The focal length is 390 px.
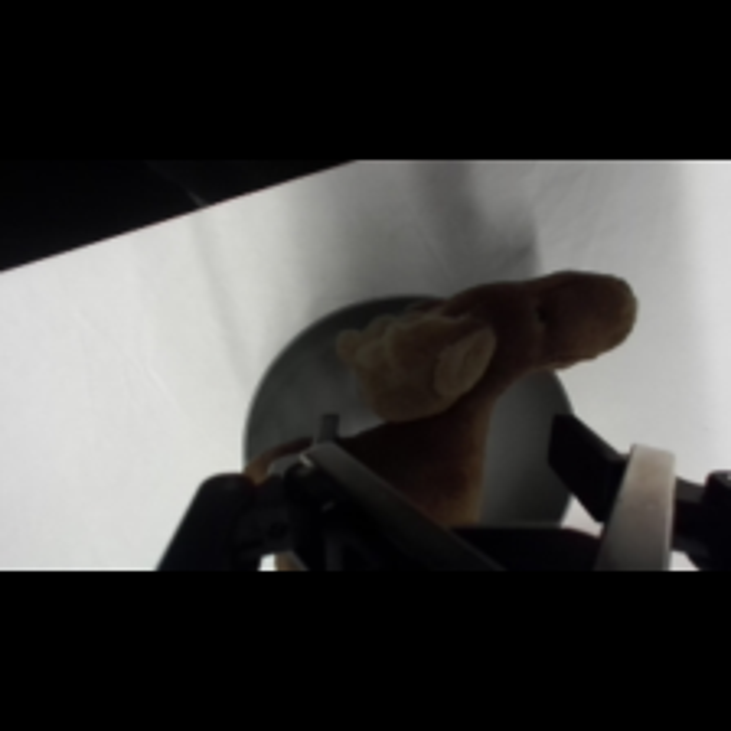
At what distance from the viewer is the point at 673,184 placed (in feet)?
0.744

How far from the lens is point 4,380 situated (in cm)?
27.9

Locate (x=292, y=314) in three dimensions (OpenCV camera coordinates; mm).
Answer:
(-49, -36, 257)

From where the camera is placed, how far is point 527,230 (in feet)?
0.777

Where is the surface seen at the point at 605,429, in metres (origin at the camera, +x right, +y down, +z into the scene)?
(0.154, 0.038, 0.255)

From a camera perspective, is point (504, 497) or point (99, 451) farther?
point (99, 451)

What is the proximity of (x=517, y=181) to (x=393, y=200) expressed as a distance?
73mm

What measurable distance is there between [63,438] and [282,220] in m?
0.222

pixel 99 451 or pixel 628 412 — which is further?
pixel 99 451

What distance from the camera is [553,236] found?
236 mm

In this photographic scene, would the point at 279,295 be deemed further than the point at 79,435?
No

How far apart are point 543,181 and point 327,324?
0.154 meters

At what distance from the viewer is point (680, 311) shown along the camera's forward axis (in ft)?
0.783

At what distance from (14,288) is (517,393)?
33.6 cm

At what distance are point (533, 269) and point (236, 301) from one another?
188mm

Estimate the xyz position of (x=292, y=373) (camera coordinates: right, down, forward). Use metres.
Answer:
(-0.042, 0.002, 0.223)

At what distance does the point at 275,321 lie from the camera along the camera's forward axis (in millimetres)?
258

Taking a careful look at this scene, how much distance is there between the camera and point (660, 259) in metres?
0.234

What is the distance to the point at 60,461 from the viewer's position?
28.7 cm

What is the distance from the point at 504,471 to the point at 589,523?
8.0 centimetres

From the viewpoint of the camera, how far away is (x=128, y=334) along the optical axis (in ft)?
0.877
